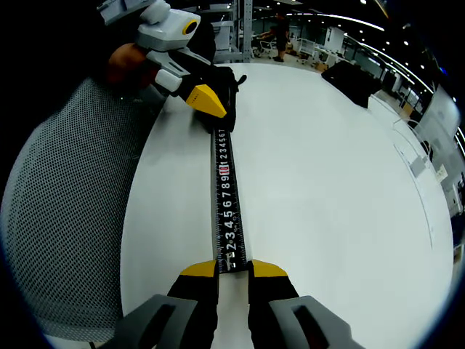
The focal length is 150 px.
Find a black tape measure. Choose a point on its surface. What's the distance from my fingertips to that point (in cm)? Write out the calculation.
Where the fingertips would meet: at (238, 254), depth ~ 12.5 cm
Black tape measure: at (231, 258), depth ~ 10.8 cm
Forward = object depth - fingertip depth = 10.8 - 12.5 = -1.7 cm
Right of the fingertips ~ -0.6 cm
Down from the fingertips ~ -0.5 cm
Total distance = sqrt(forward**2 + right**2 + down**2) = sqrt((-1.7)**2 + (-0.6)**2 + (-0.5)**2) = 1.9 cm
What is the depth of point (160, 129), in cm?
21.9
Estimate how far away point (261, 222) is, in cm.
14.4
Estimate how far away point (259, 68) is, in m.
0.387
